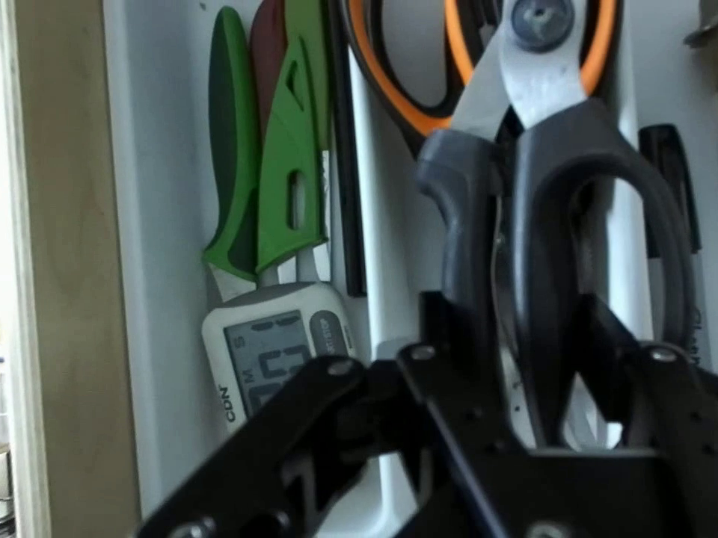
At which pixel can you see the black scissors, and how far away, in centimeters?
(541, 195), 15.2 centimeters

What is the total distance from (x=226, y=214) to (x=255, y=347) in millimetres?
60

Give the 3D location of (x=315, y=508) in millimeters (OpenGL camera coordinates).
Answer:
(-8, -45, -104)

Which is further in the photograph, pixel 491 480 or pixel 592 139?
pixel 592 139

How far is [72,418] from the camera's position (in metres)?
0.195

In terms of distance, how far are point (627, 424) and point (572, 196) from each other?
0.066 meters

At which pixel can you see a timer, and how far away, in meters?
(275,344), 0.236 meters

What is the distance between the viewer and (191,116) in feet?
0.826

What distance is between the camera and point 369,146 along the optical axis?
0.666 feet

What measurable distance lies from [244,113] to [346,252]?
75 mm

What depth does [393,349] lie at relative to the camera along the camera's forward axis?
7.90 inches

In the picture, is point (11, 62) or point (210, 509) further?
point (11, 62)

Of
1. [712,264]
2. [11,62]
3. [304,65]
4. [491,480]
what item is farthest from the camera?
[304,65]

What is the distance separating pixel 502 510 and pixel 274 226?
189 mm

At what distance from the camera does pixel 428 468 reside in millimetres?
105

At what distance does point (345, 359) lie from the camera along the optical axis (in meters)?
0.121

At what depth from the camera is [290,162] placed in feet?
0.796

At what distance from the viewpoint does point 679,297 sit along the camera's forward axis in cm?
15.0

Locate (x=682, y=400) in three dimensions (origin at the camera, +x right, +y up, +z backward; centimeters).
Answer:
(5.9, -2.4, -9.6)
